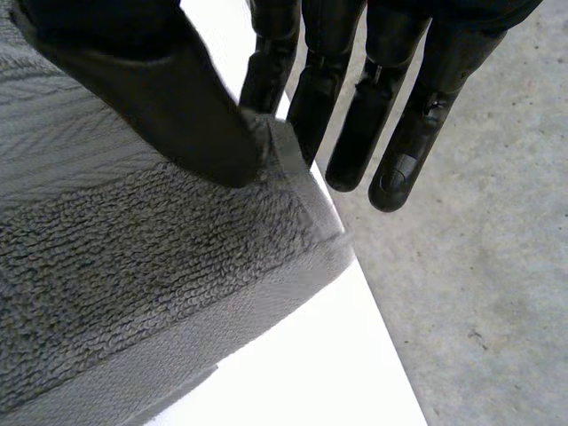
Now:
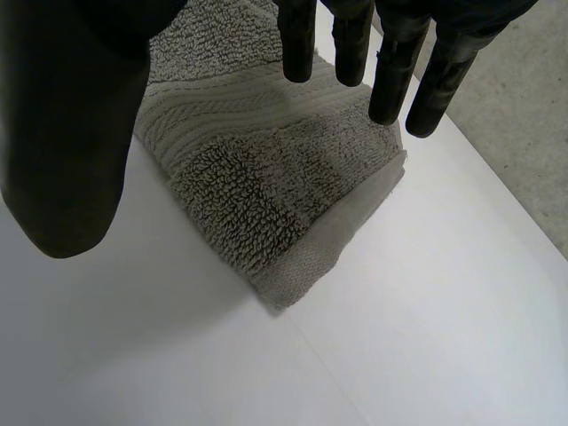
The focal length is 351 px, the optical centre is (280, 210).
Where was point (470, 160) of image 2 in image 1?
[364, 327]
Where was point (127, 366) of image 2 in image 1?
out of view
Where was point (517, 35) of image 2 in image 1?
[440, 208]
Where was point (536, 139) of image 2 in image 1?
[440, 323]
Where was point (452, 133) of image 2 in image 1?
[354, 289]
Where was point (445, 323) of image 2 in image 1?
out of view
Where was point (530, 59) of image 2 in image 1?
[448, 236]
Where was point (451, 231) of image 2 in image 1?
out of view
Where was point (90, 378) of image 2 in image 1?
out of view
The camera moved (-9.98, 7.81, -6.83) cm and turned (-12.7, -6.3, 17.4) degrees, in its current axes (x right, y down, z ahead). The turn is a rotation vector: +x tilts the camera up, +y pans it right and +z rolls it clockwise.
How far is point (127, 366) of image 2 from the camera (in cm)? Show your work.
In image 1: out of view, so can't triangulate
Estimated depth ~ 10.3 cm
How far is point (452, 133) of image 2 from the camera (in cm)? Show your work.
In image 1: (354, 289)
Lens distortion: small
With the camera's turn undone = (354, 289) rotated by (12.7, 6.3, -17.4) degrees = (402, 180)
Disparity in x = 402 - 452 = -50 px
Pixels from centre = 402 - 280 = 122 px
Depth = (focal length * move right - pixels from centre * move ahead) / disparity = (351 * (-9.98) - 122 * (-6.83)) / (-50) = (-3502.98 - (-833.26)) / (-50) = -2669.72 / (-50) = 53.4 cm
